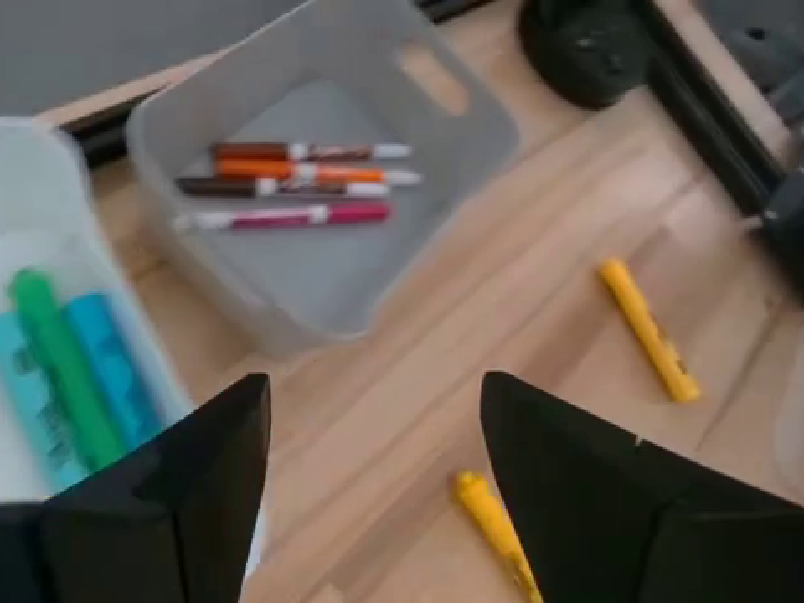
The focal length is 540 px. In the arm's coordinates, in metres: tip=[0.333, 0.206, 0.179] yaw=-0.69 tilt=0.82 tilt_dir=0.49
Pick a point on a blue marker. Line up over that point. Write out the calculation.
Blue marker: at (37, 409)
Going straight down, the gripper lands at: (213, 479)
Gap right in the picture ≈ -0.081 m
Gap up in the picture ≈ 0.025 m
Picture right, in the arm's axes = (cos(yaw), sin(yaw)) = (cos(-0.69), sin(-0.69)) = (0.771, -0.637)
Picture up, in the arm's axes = (-sin(yaw), cos(yaw)) = (0.637, 0.771)
Move = gap right × picture right + gap up × picture up = -0.081 × (0.771, -0.637) + 0.025 × (0.637, 0.771) = (-0.047, 0.071) m
Target = tip + move = (0.333, 0.206) + (-0.047, 0.071) = (0.286, 0.277) m
Length of the move = √((-0.047)² + 0.071²) = 0.085 m
Already lined up (within 0.02 m)? 0.085 ≥ 0.02, so no
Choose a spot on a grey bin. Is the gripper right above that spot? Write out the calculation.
Grey bin: at (314, 84)
Going straight down, the gripper lands at: (213, 479)
Gap right in the picture ≈ 0.044 m
Gap up in the picture ≈ 0.257 m
Picture right, in the arm's axes = (cos(yaw), sin(yaw)) = (cos(-0.69), sin(-0.69)) = (0.771, -0.637)
Picture up, in the arm's axes = (-sin(yaw), cos(yaw)) = (0.637, 0.771)
Move = gap right × picture right + gap up × picture up = 0.044 × (0.771, -0.637) + 0.257 × (0.637, 0.771) = (0.198, 0.170) m
Target = tip + move = (0.333, 0.206) + (0.198, 0.170) = (0.531, 0.376) m
Length of the move = √(0.198² + 0.170²) = 0.261 m
Lined up (within 0.02 m)? 0.261 ≥ 0.02, so no
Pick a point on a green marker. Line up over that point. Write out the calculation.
Green marker: at (52, 342)
Going straight down, the gripper lands at: (213, 479)
Gap right in the picture ≈ -0.081 m
Gap up in the picture ≈ 0.055 m
Picture right, in the arm's axes = (cos(yaw), sin(yaw)) = (cos(-0.69), sin(-0.69)) = (0.771, -0.637)
Picture up, in the arm's axes = (-sin(yaw), cos(yaw)) = (0.637, 0.771)
Move = gap right × picture right + gap up × picture up = -0.081 × (0.771, -0.637) + 0.055 × (0.637, 0.771) = (-0.027, 0.094) m
Target = tip + move = (0.333, 0.206) + (-0.027, 0.094) = (0.306, 0.300) m
Length of the move = √((-0.027)² + 0.094²) = 0.098 m
Already lined up (within 0.02 m)? 0.098 ≥ 0.02, so no
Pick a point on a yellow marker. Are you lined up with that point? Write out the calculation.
Yellow marker: at (682, 384)
Going straight down, the gripper lands at: (213, 479)
Gap right in the picture ≈ 0.340 m
Gap up in the picture ≈ 0.077 m
Picture right, in the arm's axes = (cos(yaw), sin(yaw)) = (cos(-0.69), sin(-0.69)) = (0.771, -0.637)
Picture up, in the arm's axes = (-sin(yaw), cos(yaw)) = (0.637, 0.771)
Move = gap right × picture right + gap up × picture up = 0.340 × (0.771, -0.637) + 0.077 × (0.637, 0.771) = (0.311, -0.157) m
Target = tip + move = (0.333, 0.206) + (0.311, -0.157) = (0.644, 0.049) m
Length of the move = √(0.311² + (-0.157)²) = 0.348 m
Lined up (within 0.02 m)? 0.348 ≥ 0.02, so no
